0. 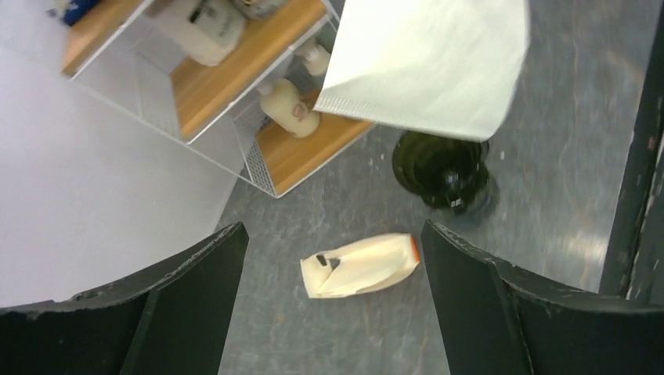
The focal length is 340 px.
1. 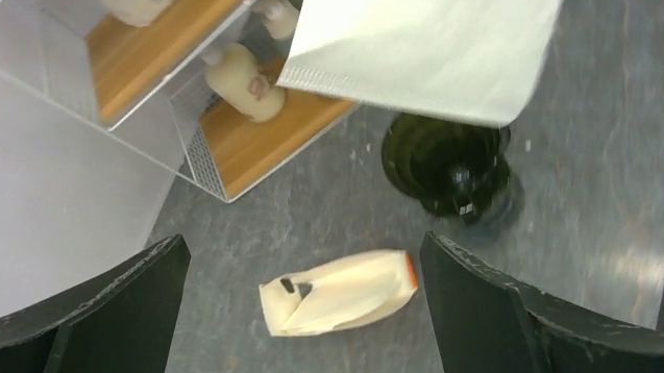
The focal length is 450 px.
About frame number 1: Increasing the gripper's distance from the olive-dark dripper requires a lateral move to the left.
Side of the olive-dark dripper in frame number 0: right.
